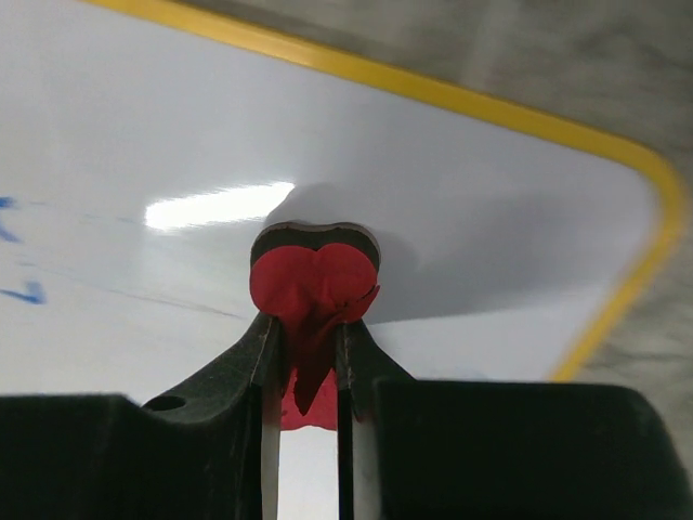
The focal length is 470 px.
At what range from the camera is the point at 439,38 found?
110 mm

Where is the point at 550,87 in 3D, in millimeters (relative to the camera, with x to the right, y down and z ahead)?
(49, -42, 114)

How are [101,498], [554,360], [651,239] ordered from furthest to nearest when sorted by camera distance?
[554,360] > [651,239] > [101,498]

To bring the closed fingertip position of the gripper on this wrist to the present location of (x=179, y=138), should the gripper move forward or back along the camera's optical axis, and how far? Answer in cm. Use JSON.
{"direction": "back", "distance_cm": 2.3}

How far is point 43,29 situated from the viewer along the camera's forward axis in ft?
0.373

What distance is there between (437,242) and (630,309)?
0.066m

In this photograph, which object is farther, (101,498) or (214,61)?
(214,61)

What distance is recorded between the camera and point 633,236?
133 millimetres

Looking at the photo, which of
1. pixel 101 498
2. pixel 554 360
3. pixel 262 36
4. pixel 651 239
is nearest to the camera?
pixel 101 498

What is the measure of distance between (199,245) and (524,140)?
0.097 meters

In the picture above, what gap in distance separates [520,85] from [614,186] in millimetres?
39

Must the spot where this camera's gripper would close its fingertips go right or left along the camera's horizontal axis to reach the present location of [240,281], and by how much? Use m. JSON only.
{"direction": "left", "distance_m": 0.024}

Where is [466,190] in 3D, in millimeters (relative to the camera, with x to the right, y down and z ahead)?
(32, -19, 128)

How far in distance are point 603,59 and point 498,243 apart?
0.052 m

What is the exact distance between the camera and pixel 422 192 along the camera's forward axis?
0.129 m

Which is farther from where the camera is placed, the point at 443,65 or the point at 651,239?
the point at 651,239

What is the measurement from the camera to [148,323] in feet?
0.534

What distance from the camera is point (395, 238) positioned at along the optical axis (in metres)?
0.137

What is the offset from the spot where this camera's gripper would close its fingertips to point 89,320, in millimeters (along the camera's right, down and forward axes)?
(-82, 3, 16)

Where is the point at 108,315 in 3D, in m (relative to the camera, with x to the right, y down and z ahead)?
(-0.084, 0.020, 0.163)

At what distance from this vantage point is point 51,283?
15.7 cm

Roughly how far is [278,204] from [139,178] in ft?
0.134

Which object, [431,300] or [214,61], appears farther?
[431,300]

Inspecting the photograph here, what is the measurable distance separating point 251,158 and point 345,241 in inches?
1.35

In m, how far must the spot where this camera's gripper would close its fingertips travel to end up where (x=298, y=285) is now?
0.024

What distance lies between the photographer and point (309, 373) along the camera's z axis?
0.132 m

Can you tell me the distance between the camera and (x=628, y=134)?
0.119 m
